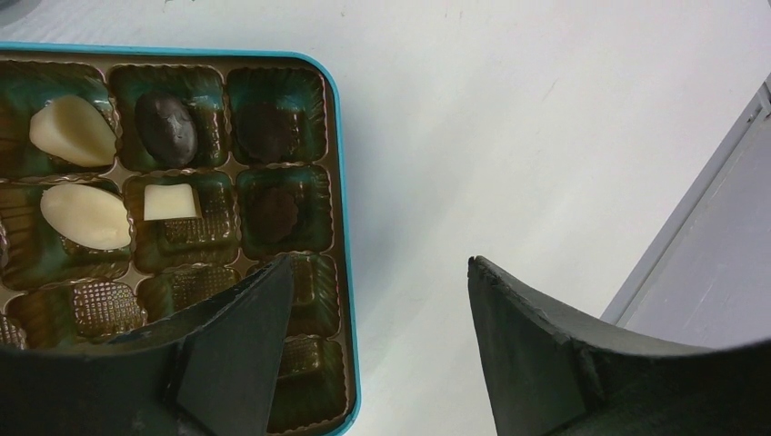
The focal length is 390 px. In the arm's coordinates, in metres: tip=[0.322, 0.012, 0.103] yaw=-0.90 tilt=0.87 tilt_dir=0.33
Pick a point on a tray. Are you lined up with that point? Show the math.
Tray: at (84, 294)
Spot straight below the gripper: (352, 250)
Gap right in the picture: about -0.119 m
Gap up in the picture: about -0.021 m
Picture right, in the arm's axes = (cos(yaw), sin(yaw)) = (cos(-0.90), sin(-0.90)) = (0.622, -0.783)
Picture up, in the arm's axes = (-sin(yaw), cos(yaw)) = (0.783, 0.622)
Move = gap right * picture right + gap up * picture up = -0.119 * (0.622, -0.783) + (-0.021) * (0.783, 0.622) = (-0.090, 0.080) m
New position = tip + move = (0.322, 0.012) + (-0.090, 0.080) = (0.232, 0.092) m
Length of the move = sqrt((-0.090)^2 + 0.080^2) = 0.120 m
Lined up (within 0.02 m)? 0.120 >= 0.02, so no
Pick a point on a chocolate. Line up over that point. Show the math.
Chocolate: at (162, 115)
Spot straight below the gripper: (352, 250)
Gap right in the picture: about -0.080 m
Gap up in the picture: about 0.062 m
Picture right, in the arm's axes = (cos(yaw), sin(yaw)) = (cos(-0.90), sin(-0.90)) = (0.622, -0.783)
Picture up, in the arm's axes = (-sin(yaw), cos(yaw)) = (0.783, 0.622)
Move = gap right * picture right + gap up * picture up = -0.080 * (0.622, -0.783) + 0.062 * (0.783, 0.622) = (-0.001, 0.101) m
New position = tip + move = (0.322, 0.012) + (-0.001, 0.101) = (0.321, 0.113) m
Length of the move = sqrt((-0.001)^2 + 0.101^2) = 0.101 m
Lined up before moving (within 0.02 m)? 0.101 >= 0.02, so no
